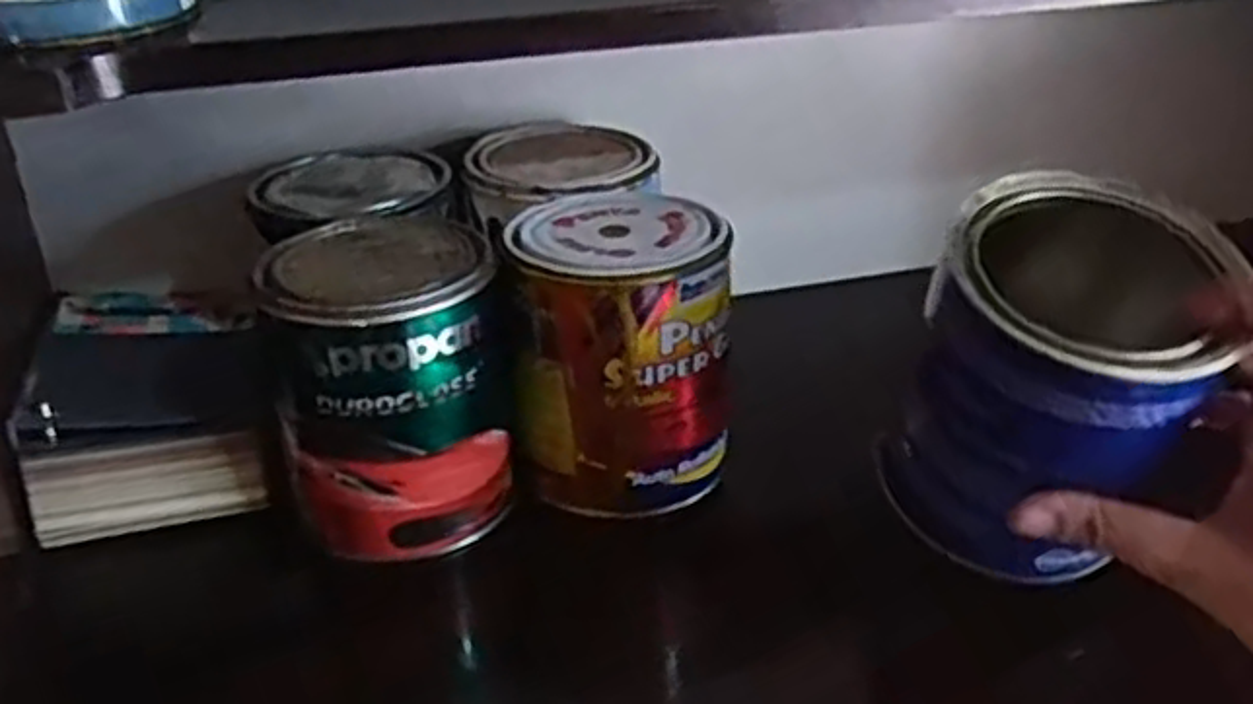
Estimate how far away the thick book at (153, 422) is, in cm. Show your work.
Opposite edges: (7, 422), (259, 422)
Real size ≈ 13.3 cm
Apparent size = 259 - 7 = 252 px
Focal length ≈ 1120 px
Depth = focal length * real size / apparent size = 1120 * 13.3 / 252 = 59.1 cm
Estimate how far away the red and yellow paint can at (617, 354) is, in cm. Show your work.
Opposite edges: (617, 191), (617, 518)
Real size ≈ 16.3 cm
Apparent size = 518 - 191 = 327 px
Depth = focal length * real size / apparent size = 1120 * 16.3 / 327 = 55.8 cm
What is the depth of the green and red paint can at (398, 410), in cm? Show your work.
Opposite edges: (382, 216), (382, 562)
Real size ≈ 16.5 cm
Apparent size = 562 - 216 = 346 px
Depth = focal length * real size / apparent size = 1120 * 16.5 / 346 = 53.4 cm
